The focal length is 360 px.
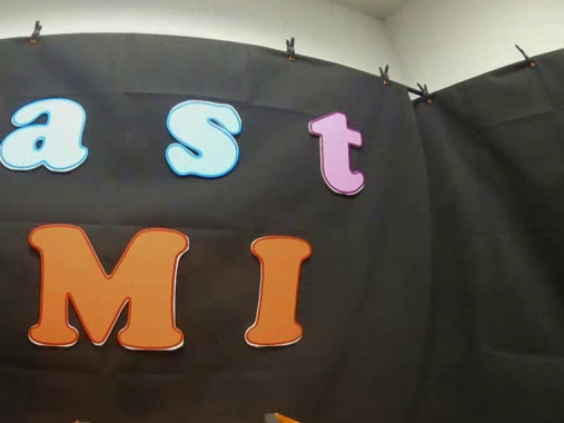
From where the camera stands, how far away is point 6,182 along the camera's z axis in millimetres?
693

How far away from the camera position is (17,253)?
65.7 cm

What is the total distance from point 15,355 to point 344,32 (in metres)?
1.801

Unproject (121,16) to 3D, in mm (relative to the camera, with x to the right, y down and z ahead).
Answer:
(-485, -846, 1053)

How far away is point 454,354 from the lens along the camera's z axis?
96.3cm

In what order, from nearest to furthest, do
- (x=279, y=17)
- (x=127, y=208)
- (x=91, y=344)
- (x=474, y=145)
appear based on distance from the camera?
(x=91, y=344), (x=127, y=208), (x=474, y=145), (x=279, y=17)

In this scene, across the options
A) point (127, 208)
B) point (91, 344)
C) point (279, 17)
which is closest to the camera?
point (91, 344)

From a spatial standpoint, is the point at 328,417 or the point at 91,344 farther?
the point at 328,417

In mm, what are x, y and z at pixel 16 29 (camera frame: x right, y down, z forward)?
(-822, -814, 882)

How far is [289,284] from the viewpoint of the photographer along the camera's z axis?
902mm

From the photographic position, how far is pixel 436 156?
1.209 meters

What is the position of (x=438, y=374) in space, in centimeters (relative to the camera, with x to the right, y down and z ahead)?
(52.9, 52.9, 96.4)

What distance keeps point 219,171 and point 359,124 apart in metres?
0.540

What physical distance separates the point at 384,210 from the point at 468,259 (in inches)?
12.81

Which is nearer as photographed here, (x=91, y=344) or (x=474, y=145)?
(x=91, y=344)

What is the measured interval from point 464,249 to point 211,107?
0.887 metres

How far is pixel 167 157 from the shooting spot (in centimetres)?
87.6

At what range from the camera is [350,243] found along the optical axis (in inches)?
39.85

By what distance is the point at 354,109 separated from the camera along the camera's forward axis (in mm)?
1189

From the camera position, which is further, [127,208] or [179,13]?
[179,13]

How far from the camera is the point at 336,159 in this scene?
1.080m

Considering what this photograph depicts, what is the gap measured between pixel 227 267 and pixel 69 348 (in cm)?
43.4

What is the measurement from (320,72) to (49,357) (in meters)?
1.270
